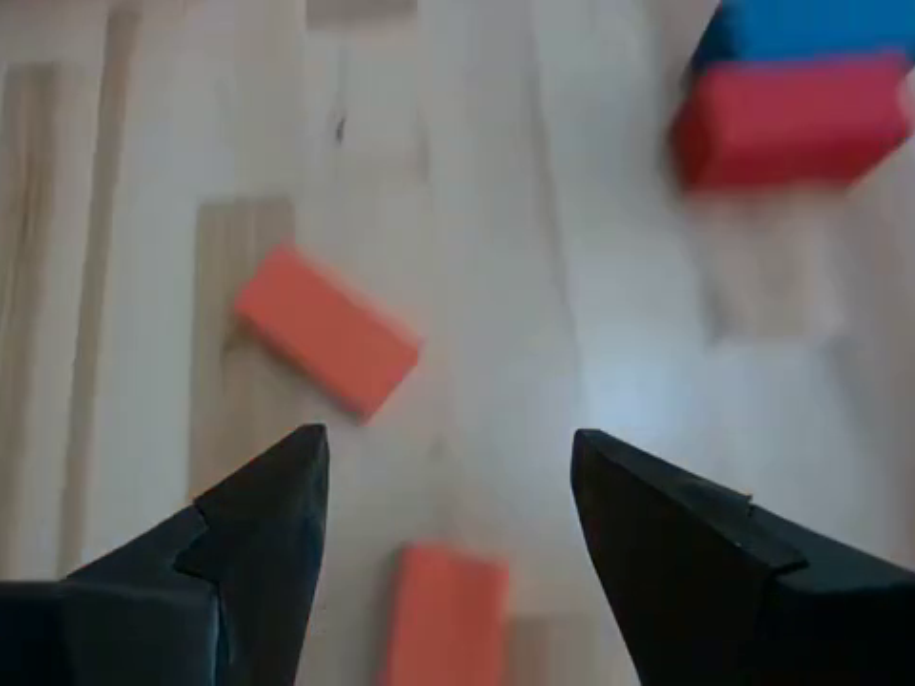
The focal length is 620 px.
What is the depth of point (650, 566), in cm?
7.9
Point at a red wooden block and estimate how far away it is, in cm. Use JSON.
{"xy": [792, 119], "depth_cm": 18.9}
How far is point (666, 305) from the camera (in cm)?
20.6
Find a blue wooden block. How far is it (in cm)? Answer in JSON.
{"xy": [816, 29], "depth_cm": 19.7}
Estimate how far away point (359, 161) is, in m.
0.23
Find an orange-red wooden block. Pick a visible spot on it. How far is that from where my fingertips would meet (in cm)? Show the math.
Where the fingertips would meet: pixel (456, 451), depth: about 10.9 cm
Orange-red wooden block: pixel (445, 601), depth: about 17.9 cm
Forward = object depth - fingertip depth = 17.9 - 10.9 = 7.0 cm
Right of the fingertips: about 0.3 cm
Down from the fingertips: about 5.5 cm
Total distance = sqrt(forward^2 + right^2 + down^2) = sqrt(7.0^2 + 0.3^2 + 5.5^2) = 8.9 cm
